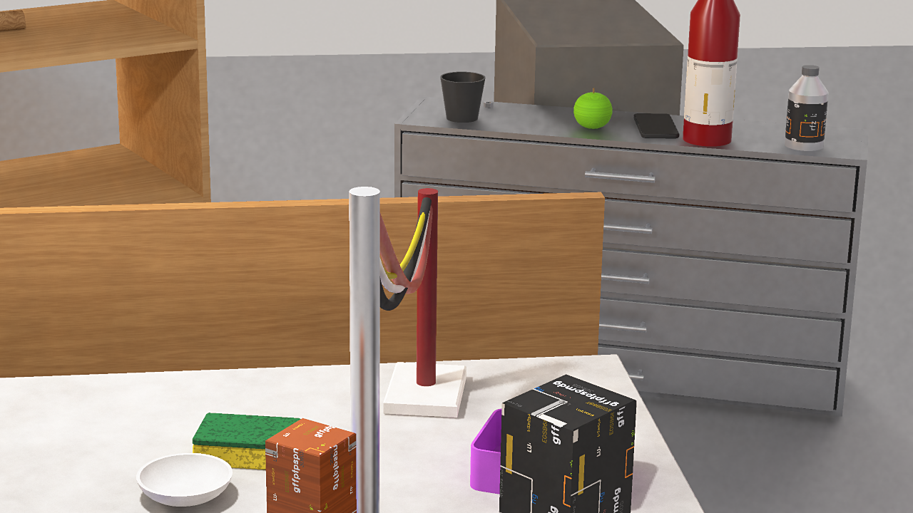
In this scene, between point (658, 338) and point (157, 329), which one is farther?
point (658, 338)

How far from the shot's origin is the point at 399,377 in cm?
174.3

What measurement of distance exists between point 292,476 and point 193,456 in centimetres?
39.2

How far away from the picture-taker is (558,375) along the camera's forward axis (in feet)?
5.874

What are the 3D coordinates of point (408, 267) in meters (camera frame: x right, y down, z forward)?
(-0.041, 0.009, 1.536)

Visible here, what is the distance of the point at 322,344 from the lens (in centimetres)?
194.9

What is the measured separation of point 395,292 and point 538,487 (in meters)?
0.253

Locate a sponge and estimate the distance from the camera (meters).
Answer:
[238, 437], 1.585 meters

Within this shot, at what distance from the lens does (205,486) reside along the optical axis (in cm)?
154.6

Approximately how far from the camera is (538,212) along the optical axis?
1930 mm

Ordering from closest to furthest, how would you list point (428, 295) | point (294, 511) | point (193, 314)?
point (294, 511), point (428, 295), point (193, 314)

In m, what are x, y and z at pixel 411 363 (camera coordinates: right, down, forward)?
(-0.045, 0.107, 1.776)

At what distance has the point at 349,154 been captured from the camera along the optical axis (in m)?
4.848

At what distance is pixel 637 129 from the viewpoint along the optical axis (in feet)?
10.860

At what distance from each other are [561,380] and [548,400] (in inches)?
1.45

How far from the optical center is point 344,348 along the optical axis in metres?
1.954

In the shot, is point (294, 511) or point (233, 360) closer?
point (294, 511)

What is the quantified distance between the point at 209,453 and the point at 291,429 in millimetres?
390
